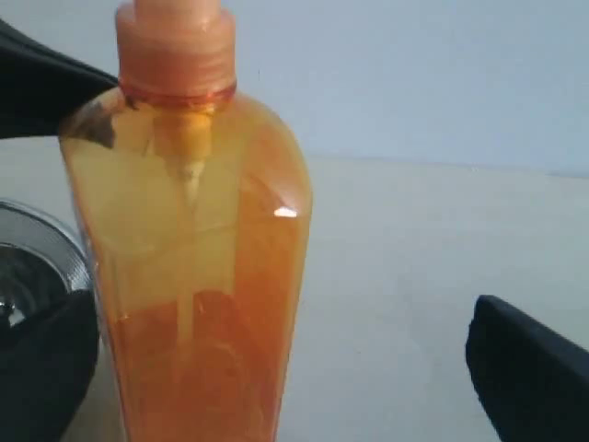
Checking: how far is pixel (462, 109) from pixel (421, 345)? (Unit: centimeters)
30.7 cm
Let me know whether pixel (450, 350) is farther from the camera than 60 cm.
no
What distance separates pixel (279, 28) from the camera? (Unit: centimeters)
45.9 cm
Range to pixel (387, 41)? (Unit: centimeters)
47.8 cm
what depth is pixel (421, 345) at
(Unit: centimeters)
34.6 cm
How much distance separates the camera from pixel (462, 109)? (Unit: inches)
21.2 in
